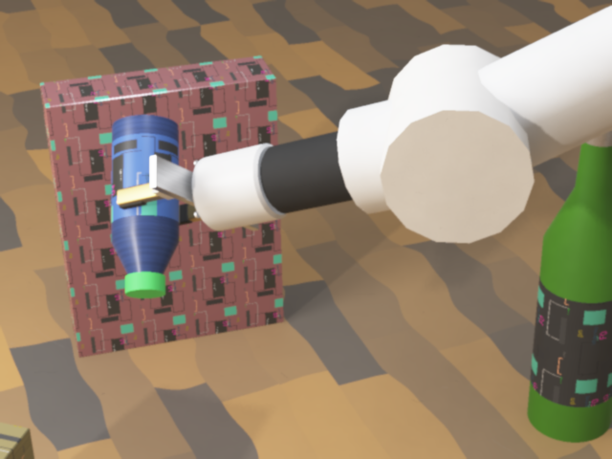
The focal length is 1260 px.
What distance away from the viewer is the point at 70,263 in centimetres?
119.1

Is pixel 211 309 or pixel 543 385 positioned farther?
pixel 211 309

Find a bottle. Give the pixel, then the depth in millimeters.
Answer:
(576, 308), 1053 millimeters

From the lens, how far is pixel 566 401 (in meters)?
1.103

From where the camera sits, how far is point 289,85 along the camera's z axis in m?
1.808

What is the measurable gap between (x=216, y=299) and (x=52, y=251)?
262mm

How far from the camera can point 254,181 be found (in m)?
0.881

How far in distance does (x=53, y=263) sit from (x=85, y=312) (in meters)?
0.196

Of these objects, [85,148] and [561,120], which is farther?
[85,148]

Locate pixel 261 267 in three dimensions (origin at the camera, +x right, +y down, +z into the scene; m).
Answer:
(-0.044, 0.038, 1.253)

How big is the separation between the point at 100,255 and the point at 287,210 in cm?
35.6

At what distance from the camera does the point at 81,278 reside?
1.203 meters

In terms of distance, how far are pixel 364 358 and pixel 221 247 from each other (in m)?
0.179

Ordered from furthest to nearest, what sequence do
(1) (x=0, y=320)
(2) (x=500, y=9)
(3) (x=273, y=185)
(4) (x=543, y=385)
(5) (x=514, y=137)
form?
(2) (x=500, y=9), (1) (x=0, y=320), (4) (x=543, y=385), (3) (x=273, y=185), (5) (x=514, y=137)

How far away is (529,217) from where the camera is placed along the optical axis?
1471 mm

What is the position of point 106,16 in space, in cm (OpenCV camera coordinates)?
(-32.7, -34.9, 205.9)

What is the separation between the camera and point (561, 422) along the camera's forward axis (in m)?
1.116

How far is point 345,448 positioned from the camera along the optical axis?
44.21 inches
